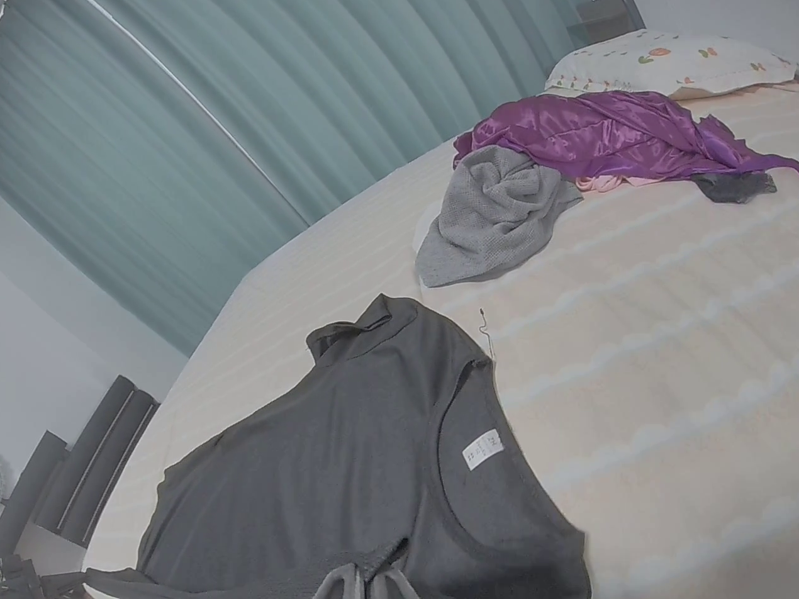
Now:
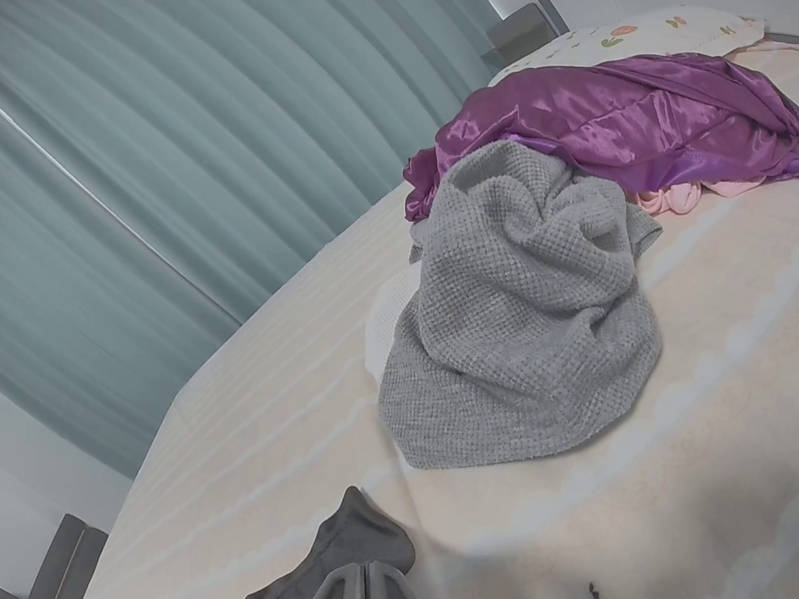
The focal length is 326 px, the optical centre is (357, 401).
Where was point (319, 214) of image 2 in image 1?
[393, 138]
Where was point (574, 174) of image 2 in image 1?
[532, 164]
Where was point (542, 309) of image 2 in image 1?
[489, 221]
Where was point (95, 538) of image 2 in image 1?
[143, 400]
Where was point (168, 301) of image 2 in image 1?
[245, 195]
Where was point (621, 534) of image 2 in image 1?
[497, 301]
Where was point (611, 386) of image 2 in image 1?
[506, 251]
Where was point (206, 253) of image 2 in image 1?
[287, 158]
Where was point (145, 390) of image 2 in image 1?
[210, 272]
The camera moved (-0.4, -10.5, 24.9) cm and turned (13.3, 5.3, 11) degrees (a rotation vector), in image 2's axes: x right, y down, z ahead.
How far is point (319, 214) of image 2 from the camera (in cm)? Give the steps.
Same point in image 1: (393, 138)
Lens distortion: too large to triangulate
Estimated depth ≈ 118.6 cm
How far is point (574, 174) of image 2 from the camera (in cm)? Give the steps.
Same point in image 1: (532, 164)
Lens distortion: too large to triangulate
Estimated depth ≈ 16.3 cm
